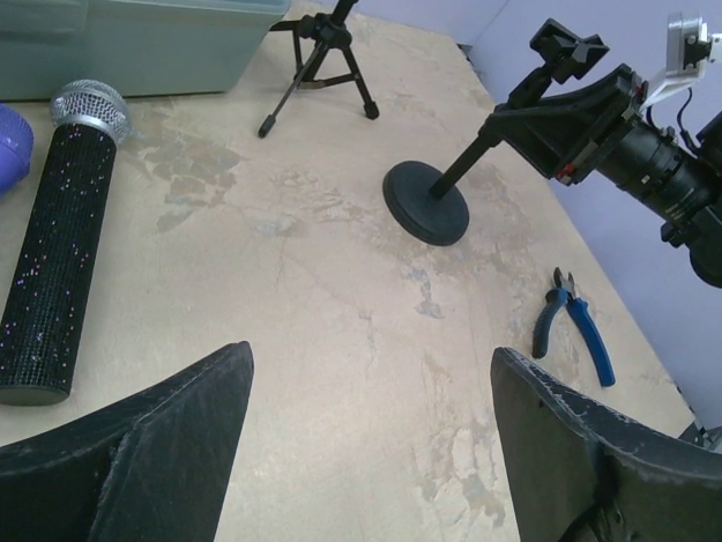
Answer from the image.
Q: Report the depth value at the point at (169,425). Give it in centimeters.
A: about 9.5 centimeters
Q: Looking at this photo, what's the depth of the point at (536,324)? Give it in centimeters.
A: about 55.6 centimeters
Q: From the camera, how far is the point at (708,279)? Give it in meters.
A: about 0.392 meters
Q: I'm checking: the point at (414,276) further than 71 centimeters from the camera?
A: no
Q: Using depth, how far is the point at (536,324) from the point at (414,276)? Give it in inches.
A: about 6.5 inches
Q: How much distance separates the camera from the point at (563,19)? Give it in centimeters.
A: about 75.8 centimeters
